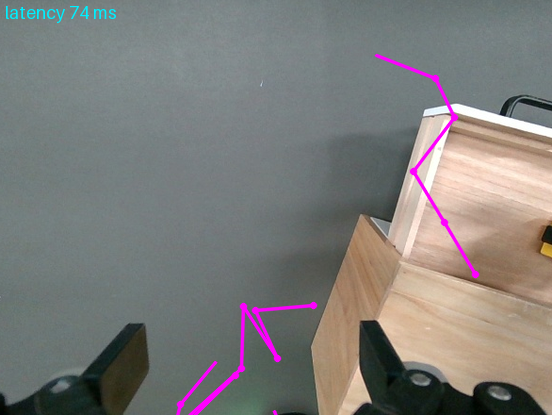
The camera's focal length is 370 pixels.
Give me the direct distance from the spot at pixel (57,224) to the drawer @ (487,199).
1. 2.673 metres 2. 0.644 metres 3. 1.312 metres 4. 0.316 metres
2.

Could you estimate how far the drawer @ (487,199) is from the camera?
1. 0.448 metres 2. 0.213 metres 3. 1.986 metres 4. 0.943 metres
1.

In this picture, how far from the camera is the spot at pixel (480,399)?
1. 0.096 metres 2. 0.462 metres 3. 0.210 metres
1.

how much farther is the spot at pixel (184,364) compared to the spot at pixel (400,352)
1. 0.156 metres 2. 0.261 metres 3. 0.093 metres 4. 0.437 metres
2.

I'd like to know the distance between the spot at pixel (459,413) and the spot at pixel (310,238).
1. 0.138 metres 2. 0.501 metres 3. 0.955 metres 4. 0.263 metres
2.

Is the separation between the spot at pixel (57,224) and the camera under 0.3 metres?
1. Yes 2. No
2.

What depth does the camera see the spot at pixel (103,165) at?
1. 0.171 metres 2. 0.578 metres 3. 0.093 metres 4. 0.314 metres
2.

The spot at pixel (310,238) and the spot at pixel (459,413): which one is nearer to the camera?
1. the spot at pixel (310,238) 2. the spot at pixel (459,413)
2.

